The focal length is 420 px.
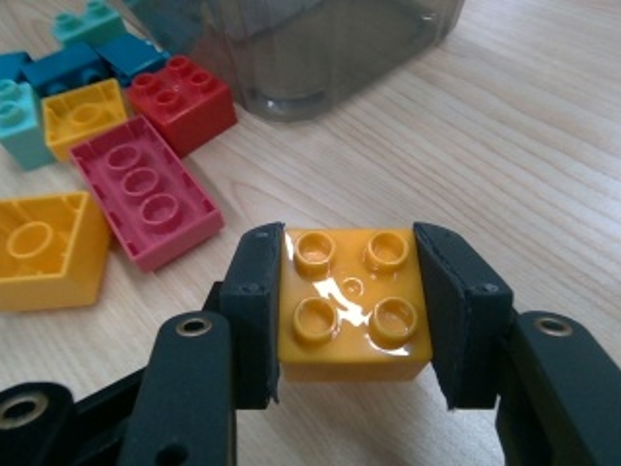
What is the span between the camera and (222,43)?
0.153m

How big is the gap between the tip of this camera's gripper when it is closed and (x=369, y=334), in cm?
3.3

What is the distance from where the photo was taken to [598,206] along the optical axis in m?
0.148

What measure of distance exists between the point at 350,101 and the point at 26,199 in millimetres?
130

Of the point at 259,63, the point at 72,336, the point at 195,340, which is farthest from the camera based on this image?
the point at 259,63

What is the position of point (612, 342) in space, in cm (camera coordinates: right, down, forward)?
(8.7, 3.2, 12.0)

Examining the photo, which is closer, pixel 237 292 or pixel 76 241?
pixel 237 292

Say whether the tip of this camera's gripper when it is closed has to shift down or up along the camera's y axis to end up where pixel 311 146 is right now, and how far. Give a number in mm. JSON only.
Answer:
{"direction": "up", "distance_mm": 42}

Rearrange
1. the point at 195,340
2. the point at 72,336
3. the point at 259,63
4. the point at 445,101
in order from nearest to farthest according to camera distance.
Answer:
the point at 195,340 < the point at 72,336 < the point at 259,63 < the point at 445,101

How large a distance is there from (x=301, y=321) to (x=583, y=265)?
4.10 inches

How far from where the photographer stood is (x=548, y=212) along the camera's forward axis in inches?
5.80

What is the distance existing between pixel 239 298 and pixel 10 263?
0.106 meters

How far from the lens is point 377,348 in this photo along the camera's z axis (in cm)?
8.1

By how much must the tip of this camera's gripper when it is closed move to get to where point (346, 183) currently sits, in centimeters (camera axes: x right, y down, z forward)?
(0.4, -2.5, 4.8)

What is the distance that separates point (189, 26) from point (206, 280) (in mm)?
106

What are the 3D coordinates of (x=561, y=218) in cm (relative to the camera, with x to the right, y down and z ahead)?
(8.8, -0.5, 14.6)

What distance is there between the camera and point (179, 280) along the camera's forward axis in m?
0.141

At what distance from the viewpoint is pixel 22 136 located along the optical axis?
0.163m

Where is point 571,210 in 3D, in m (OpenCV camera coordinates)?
(0.092, -0.008, 0.147)

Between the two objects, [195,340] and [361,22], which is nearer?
[195,340]

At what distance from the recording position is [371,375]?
0.086 meters

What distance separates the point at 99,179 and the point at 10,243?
4.0 cm

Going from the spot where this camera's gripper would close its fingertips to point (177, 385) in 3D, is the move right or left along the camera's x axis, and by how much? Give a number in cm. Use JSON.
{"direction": "left", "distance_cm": 2.7}

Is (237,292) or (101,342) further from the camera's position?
(101,342)

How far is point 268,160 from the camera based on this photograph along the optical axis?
0.170 meters

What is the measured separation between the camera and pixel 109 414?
0.063 meters

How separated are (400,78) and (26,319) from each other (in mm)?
177
